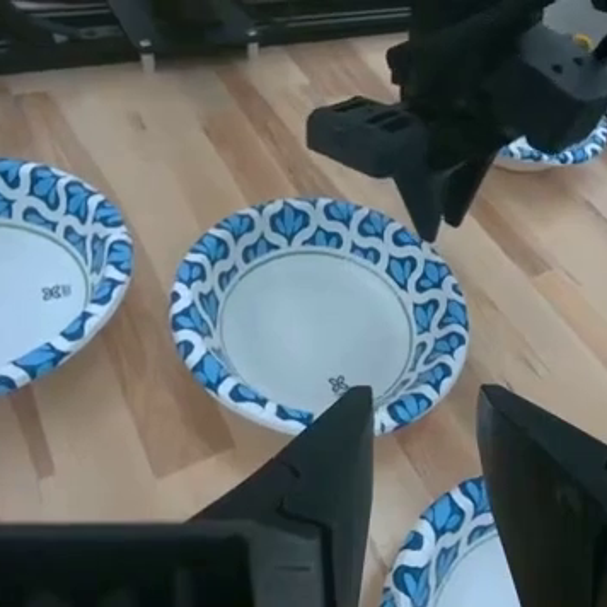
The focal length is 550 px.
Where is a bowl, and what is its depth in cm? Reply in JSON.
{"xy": [319, 309], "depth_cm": 38.6}
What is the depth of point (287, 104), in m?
0.532
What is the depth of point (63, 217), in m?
0.363
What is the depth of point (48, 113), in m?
0.460
